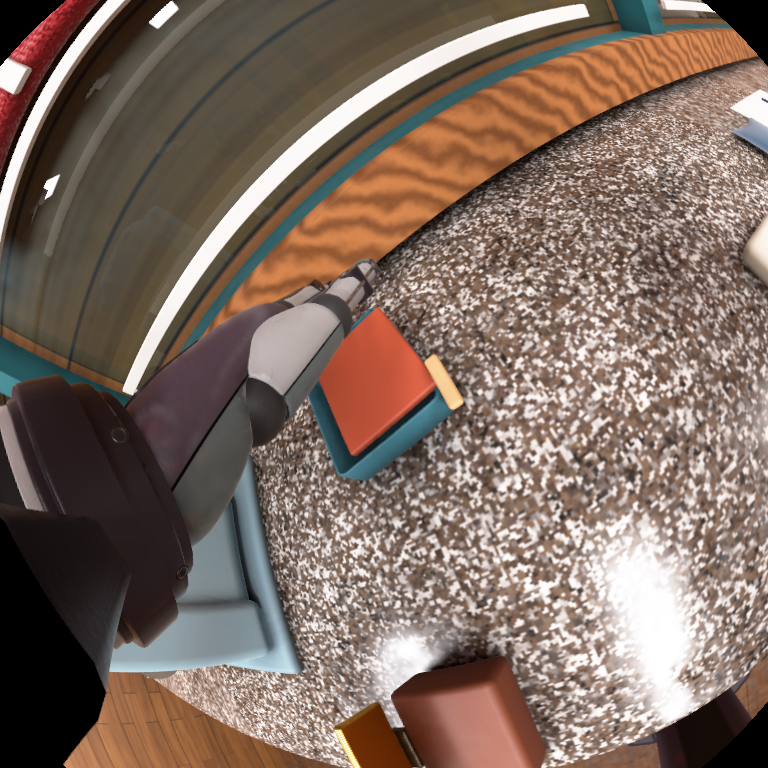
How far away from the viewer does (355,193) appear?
28.1cm

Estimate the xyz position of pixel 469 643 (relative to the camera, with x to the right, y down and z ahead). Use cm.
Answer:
(7.0, 21.2, 17.4)

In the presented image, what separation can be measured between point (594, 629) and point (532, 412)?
7.32 inches

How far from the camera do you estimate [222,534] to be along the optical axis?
317mm

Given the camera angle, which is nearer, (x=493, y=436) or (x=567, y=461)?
(x=567, y=461)

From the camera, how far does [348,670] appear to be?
21.3 centimetres

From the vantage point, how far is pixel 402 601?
22.1 centimetres

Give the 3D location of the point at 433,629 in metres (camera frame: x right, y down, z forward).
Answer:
(0.042, 0.211, 0.195)

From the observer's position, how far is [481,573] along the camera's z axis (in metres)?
0.197

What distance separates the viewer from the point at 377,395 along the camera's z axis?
265 mm

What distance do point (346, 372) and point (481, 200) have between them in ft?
0.960

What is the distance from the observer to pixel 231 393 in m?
0.070

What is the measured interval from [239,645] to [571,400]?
1.376 feet

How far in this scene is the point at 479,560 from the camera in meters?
0.202

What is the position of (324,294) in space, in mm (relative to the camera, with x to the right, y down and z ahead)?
(-24, -36, 117)

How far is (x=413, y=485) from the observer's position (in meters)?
0.261

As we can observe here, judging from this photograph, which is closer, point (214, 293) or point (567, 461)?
point (567, 461)

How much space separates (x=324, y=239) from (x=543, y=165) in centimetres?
32.0

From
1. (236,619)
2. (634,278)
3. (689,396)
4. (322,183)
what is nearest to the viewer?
(689,396)

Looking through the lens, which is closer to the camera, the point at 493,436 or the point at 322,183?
the point at 493,436

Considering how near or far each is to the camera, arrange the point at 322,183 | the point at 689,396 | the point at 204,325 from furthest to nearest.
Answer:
the point at 204,325
the point at 322,183
the point at 689,396

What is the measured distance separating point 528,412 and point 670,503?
14.1 centimetres

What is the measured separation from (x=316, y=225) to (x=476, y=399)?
0.249m
